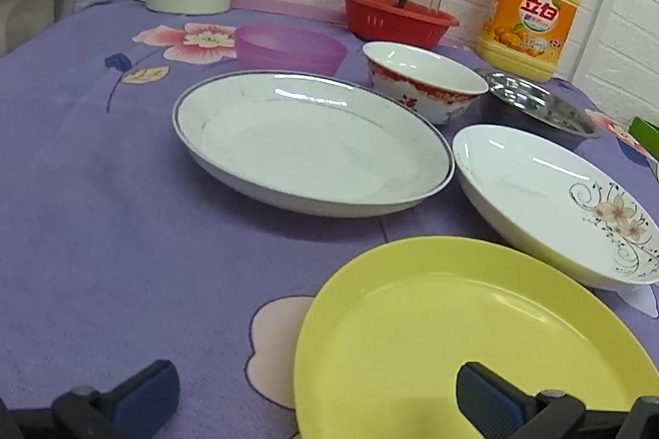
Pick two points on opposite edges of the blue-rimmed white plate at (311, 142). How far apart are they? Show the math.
Real size ~ 16.5 cm
Opposite edges: (172, 113), (452, 176)
Size in pixels = sqrt((452 - 172)**2 + (176 - 113)**2) = 287 px
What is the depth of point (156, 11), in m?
0.55
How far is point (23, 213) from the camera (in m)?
0.20
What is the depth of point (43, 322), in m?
0.16
